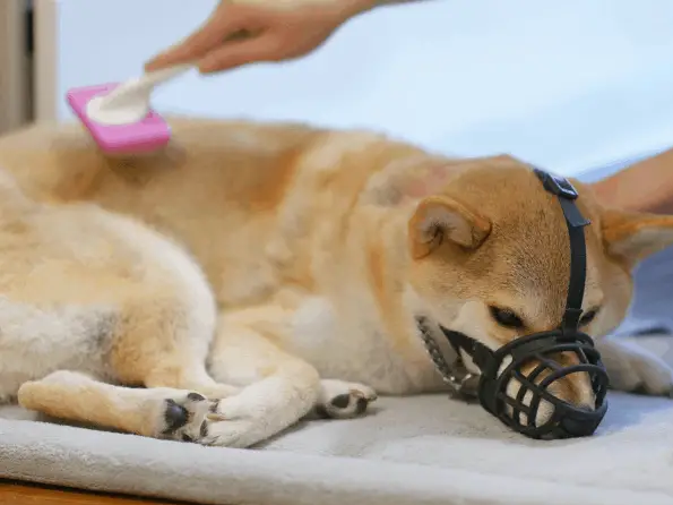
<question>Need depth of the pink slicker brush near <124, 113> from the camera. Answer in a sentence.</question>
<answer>The range from the camera to the pink slicker brush near <124, 113> is 114 centimetres.</answer>
